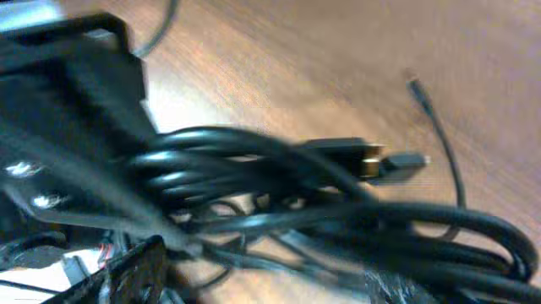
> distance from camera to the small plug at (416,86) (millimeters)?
That's 310 mm.
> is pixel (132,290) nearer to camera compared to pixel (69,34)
yes
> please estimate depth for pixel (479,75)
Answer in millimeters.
Looks like 291 mm.
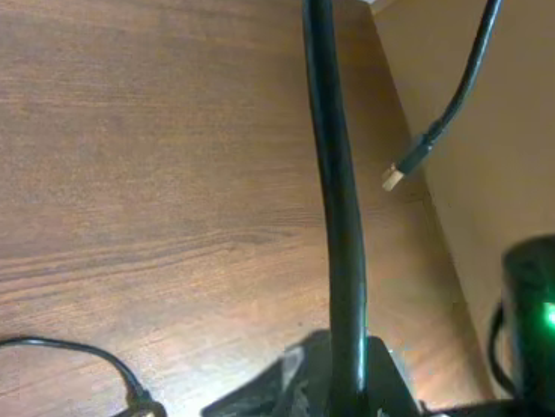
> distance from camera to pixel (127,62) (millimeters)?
That's 586 mm.
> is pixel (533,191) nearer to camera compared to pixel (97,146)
no
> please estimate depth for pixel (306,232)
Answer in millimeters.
Looks like 688 mm.
